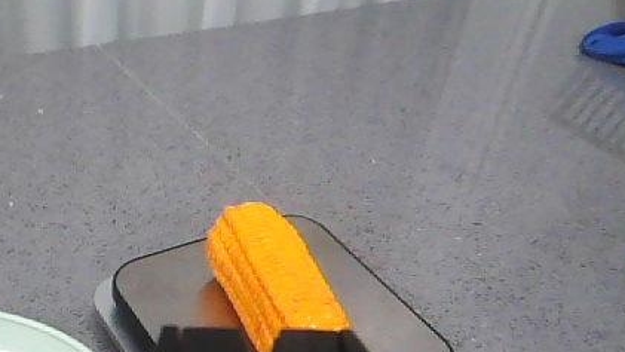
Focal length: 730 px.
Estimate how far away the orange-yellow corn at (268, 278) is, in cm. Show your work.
Real size ≈ 4.6 cm
Opposite edges: (230, 300), (310, 255)
Size in the image = √((310 − 230)² + (300 − 255)²) = 92 px
Distance from the camera = focal length × real size / size in the image = 730 × 4.6 / 92 = 36.5 cm
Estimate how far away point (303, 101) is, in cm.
64.5
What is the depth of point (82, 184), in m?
0.499
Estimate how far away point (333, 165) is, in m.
0.563
